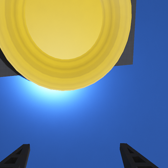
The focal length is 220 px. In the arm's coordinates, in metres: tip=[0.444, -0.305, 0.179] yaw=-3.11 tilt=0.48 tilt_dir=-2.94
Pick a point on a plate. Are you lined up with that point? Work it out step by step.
Plate: at (62, 38)
Spot straight below the gripper: (8, 79)
Error right in the image: about 0.100 m
Error up in the image: about 0.067 m
Image right, in the arm's axes = (cos(yaw), sin(yaw)) = (cos(-3.11), sin(-3.11)) = (-1.000, -0.032)
Image up, in the arm's axes = (-sin(yaw), cos(yaw)) = (0.032, -1.000)
Move = error right * image right + error up * image up = 0.100 * (-1.000, -0.032) + 0.067 * (0.032, -1.000) = (-0.098, -0.070) m
Target = tip + move = (0.444, -0.305) + (-0.098, -0.070) = (0.346, -0.375) m
Length of the move = sqrt((-0.098)^2 + (-0.070)^2) = 0.120 m
Lined up (within 0.02 m)? 0.120 >= 0.02, so no
